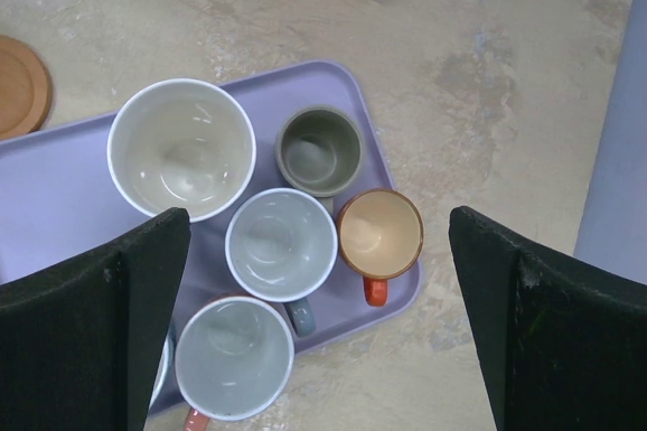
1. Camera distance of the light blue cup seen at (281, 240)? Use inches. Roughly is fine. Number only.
14
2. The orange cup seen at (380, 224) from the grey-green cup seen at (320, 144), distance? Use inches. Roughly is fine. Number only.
3
